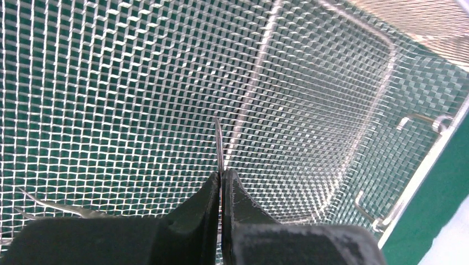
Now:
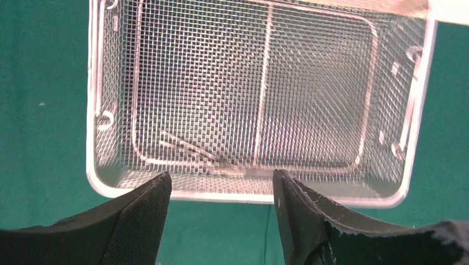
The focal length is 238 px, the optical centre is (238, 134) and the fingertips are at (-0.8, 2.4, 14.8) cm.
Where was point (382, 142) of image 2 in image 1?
[359, 205]
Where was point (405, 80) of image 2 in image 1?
[411, 145]
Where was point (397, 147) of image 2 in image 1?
[380, 224]
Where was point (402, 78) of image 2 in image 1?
[408, 138]
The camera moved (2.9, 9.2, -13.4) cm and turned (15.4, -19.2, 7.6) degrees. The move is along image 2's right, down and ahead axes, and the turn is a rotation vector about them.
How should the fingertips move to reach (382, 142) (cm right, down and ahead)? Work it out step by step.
Match in image 1: (359, 205)
Lens distortion: small
With the camera's turn undone = (359, 205) rotated by (-15.4, 19.2, -7.6) degrees = (537, 289)
Parallax in x = 537 - 382 = 155 px
Pixels from centre = 537 - 238 = 299 px
Depth = (focal length * move right - pixels from centre * move ahead) / parallax = (238 * 2.9 - 299 * (-13.4)) / 155 = (690.2 - (-4006.6)) / 155 = 4696.8 / 155 = 30.3 cm
Right of the camera ≈ 18.5 cm
Down from the camera ≈ 1.0 cm
Offset = (right, down, depth) - fingertips = (18.5, 1.0, 30.3) - (-0.8, 2.4, 14.8) = (19.3, -1.4, 15.5) cm
Is that point where the fingertips would close? no
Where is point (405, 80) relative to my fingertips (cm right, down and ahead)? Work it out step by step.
Match in image 1: (411, 145)
Lens distortion: small
With the camera's turn undone = (411, 145) rotated by (-15.4, 19.2, -7.6) degrees = (600, 189)
Parallax in x = 600 - 405 = 195 px
Pixels from centre = 600 - 238 = 362 px
Depth = (focal length * move right - pixels from centre * move ahead) / parallax = (238 * 2.9 - 362 * (-13.4)) / 195 = (690.2 - (-4850.8)) / 195 = 5541 / 195 = 28.4 cm
Right of the camera ≈ 20.2 cm
Down from the camera ≈ -6.5 cm
Offset = (right, down, depth) - fingertips = (20.2, -6.5, 28.4) - (-0.8, 2.4, 14.8) = (21.0, -8.9, 13.6) cm
Is that point where the fingertips would close? no
